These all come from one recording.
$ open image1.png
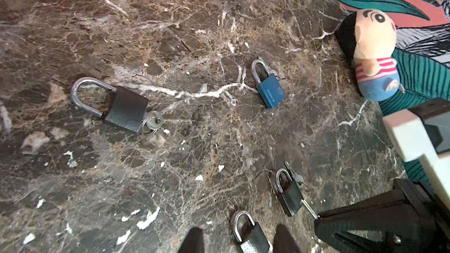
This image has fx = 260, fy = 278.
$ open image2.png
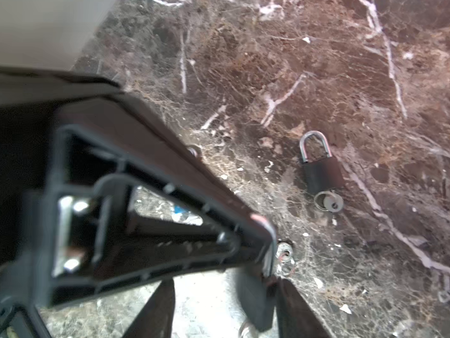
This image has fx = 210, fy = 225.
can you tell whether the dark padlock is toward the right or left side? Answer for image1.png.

left

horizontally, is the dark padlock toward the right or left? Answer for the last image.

right

